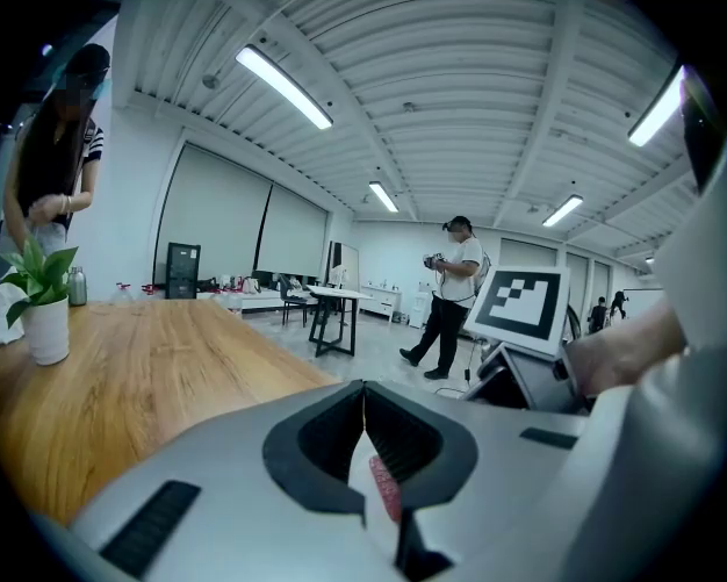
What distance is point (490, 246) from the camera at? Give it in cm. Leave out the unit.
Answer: 376.3
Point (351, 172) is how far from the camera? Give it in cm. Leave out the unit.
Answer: 313.5
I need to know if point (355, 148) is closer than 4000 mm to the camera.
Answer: yes
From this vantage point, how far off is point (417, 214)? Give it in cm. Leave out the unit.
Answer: 431.2
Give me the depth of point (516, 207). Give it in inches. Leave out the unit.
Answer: 109.2
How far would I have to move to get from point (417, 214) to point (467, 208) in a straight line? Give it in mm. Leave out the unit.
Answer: 1267
